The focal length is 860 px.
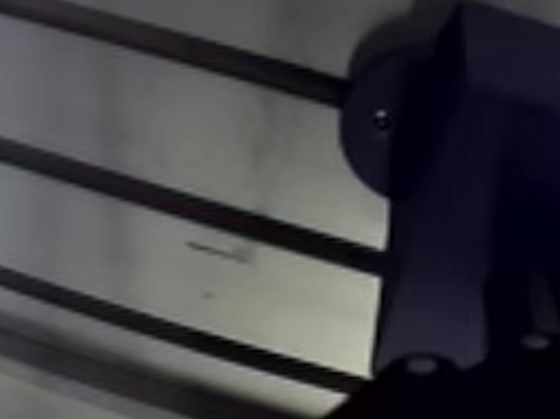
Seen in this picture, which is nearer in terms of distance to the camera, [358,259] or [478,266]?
[478,266]

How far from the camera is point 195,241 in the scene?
0.895 ft

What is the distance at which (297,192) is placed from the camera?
25.7 centimetres

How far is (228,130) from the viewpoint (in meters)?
0.252

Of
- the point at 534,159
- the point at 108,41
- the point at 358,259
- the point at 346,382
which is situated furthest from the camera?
the point at 346,382

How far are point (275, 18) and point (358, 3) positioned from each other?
23 millimetres

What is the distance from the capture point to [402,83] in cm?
22.8

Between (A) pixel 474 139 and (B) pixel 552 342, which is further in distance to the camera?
(A) pixel 474 139

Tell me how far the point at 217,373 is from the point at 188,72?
0.110 metres

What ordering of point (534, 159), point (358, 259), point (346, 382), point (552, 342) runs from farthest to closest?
point (346, 382)
point (358, 259)
point (534, 159)
point (552, 342)

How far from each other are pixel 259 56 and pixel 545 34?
0.083 m

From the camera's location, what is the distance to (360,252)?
0.269 metres

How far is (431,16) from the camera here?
0.225 meters

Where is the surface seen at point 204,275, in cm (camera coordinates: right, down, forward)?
(-2.5, 2.1, 27.8)

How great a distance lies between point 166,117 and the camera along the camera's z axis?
254 mm

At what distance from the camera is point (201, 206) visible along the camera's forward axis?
0.272 m

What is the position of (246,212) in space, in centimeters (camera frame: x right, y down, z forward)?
(-1.0, 0.1, 27.1)

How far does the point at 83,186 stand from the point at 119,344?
0.205ft

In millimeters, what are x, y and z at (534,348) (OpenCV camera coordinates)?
(40, 22, 129)

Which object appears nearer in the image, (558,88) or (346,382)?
(558,88)

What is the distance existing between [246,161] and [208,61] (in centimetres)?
3.2

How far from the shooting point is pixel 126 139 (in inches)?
10.24
